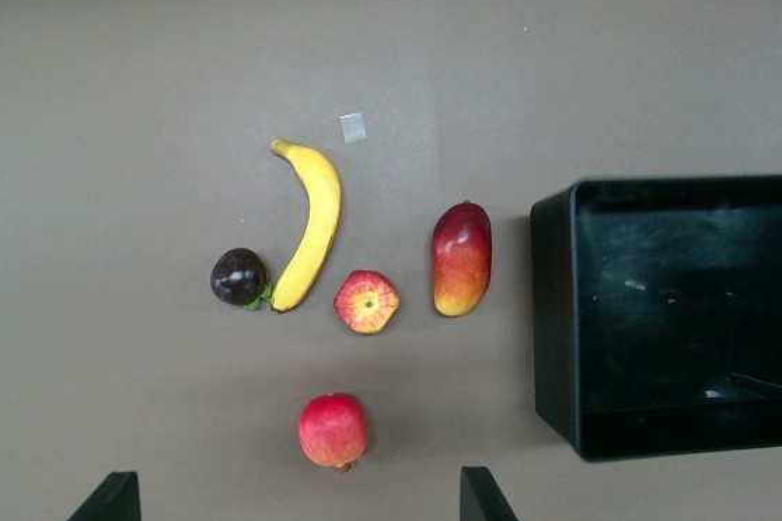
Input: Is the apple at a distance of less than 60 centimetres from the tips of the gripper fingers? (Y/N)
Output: Y
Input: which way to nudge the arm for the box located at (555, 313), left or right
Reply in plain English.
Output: I'd say right.
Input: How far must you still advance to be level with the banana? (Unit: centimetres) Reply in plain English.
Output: It's 42.8 centimetres.
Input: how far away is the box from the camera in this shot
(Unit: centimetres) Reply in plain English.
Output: It's roughly 52.3 centimetres from the lens.
